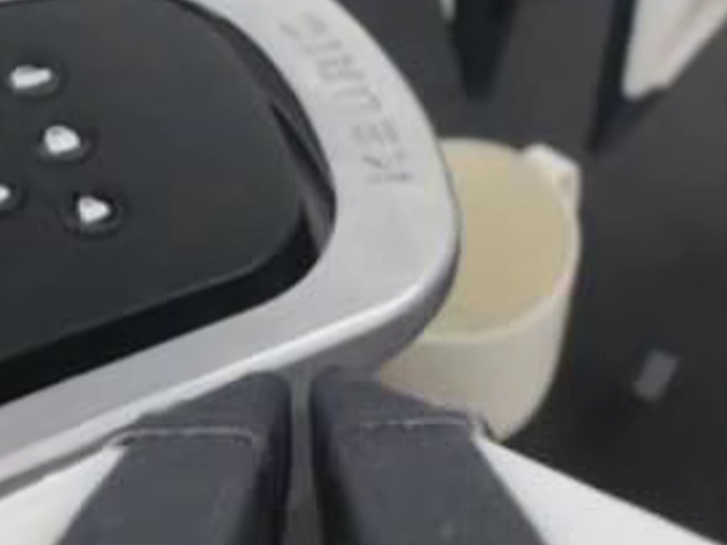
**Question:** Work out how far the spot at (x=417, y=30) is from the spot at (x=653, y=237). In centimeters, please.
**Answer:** 13.1 cm

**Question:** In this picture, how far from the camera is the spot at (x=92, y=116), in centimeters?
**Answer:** 29.1 cm

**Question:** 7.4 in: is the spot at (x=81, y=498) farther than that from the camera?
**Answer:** no

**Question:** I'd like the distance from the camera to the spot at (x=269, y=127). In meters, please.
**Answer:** 0.295 m

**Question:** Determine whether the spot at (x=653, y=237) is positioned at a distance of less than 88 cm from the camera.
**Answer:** yes

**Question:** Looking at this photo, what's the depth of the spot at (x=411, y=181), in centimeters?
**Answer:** 29.6 cm

